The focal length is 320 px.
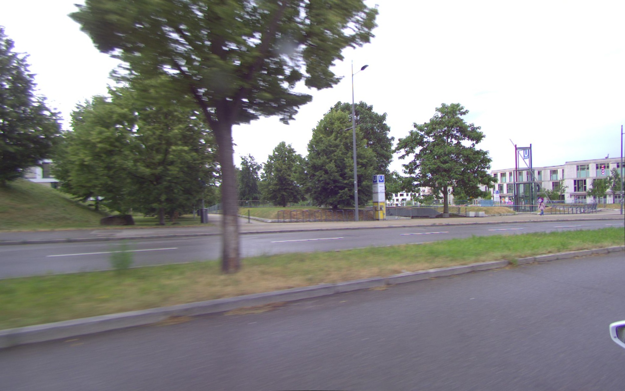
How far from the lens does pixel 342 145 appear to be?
28258 mm

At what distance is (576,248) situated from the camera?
900 centimetres

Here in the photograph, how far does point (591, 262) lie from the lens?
7681 millimetres

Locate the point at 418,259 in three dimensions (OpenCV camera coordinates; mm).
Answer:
(2215, 1271, 6858)

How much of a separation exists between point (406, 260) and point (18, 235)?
42.3ft

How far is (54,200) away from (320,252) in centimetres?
2253

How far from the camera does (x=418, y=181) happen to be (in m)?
31.9

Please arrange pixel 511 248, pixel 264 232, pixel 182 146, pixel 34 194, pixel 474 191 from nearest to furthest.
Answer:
pixel 511 248, pixel 264 232, pixel 182 146, pixel 34 194, pixel 474 191

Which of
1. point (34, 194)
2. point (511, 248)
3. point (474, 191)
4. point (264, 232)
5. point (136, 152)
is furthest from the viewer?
point (474, 191)

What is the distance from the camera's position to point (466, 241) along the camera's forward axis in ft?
31.8

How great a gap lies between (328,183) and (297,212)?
3374 mm

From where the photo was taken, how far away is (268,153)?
142 ft

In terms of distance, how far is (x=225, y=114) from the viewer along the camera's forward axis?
526 centimetres

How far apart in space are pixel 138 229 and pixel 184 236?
2389 millimetres

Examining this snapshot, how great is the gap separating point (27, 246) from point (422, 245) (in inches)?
437

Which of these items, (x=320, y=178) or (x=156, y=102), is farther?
(x=320, y=178)

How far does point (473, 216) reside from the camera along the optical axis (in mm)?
25388

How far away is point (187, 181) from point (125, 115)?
396cm

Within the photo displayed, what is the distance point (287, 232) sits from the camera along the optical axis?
1389cm

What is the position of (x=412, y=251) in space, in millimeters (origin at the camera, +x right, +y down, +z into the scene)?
(2448, 1291, 8034)

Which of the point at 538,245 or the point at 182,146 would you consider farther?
the point at 182,146

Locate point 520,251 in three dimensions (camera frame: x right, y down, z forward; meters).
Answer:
(5.07, 1.27, 7.92)

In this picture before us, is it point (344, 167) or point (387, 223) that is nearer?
point (387, 223)
